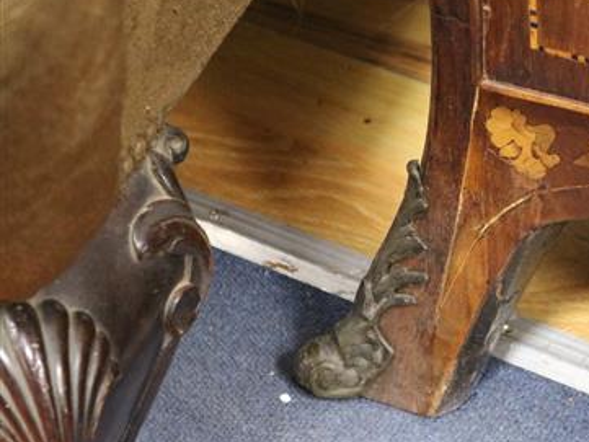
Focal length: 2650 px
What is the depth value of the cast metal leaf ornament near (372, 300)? 1.36 metres
